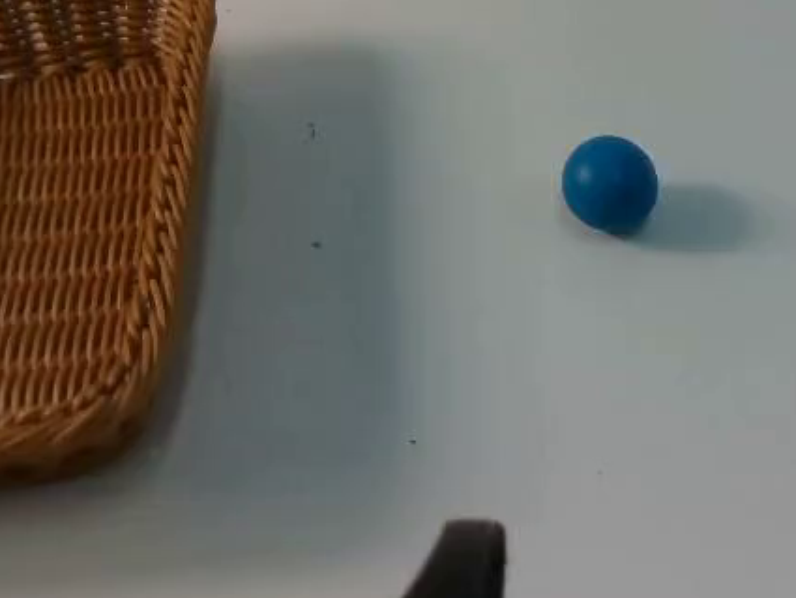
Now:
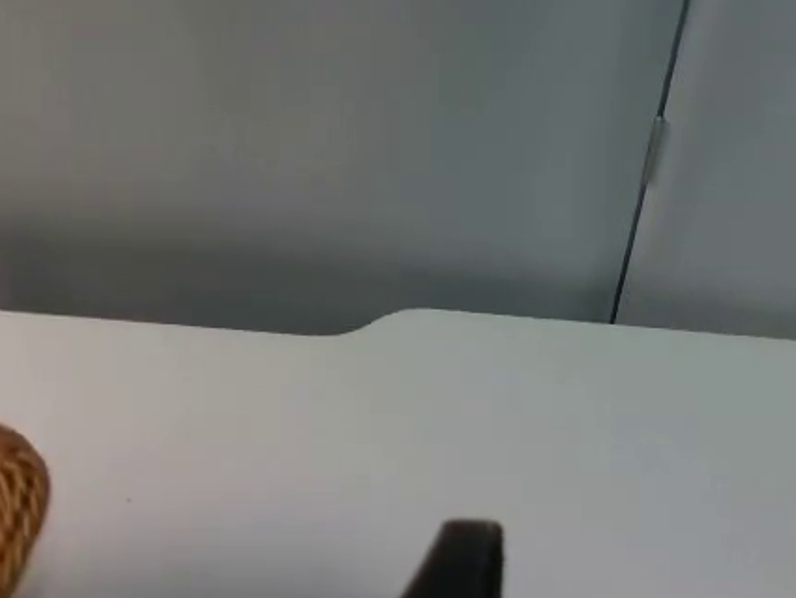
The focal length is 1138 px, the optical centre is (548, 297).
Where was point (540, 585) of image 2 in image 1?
[597, 29]
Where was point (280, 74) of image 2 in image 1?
out of view
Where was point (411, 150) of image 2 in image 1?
out of view
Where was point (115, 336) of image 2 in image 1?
out of view
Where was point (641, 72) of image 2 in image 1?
out of view
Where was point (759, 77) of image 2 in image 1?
out of view
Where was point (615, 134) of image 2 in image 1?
out of view
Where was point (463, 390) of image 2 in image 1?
out of view
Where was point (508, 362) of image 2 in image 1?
out of view
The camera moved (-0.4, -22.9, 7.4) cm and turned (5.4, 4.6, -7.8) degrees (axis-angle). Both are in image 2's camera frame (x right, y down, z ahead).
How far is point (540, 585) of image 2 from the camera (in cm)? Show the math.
Match in image 1: (597, 29)
Lens distortion: small
Without the rotation = (597, 29) rotated by (-5.4, -4.6, 7.8) degrees = (534, 143)
Parallax in y = 143 - 585 = -442 px
Pixels from centre = 143 - 297 = -154 px
Depth = (focal length * move down - pixels from centre * move ahead) / parallax = (1138 * (-22.9) - (-154) * 7.4) / (-442) = (-26060.2 - (-1139.6)) / (-442) = -24920.6 / (-442) = 56.4 cm
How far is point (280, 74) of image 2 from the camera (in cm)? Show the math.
Match in image 1: out of view, so can't triangulate
Depth ≈ 62.0 cm
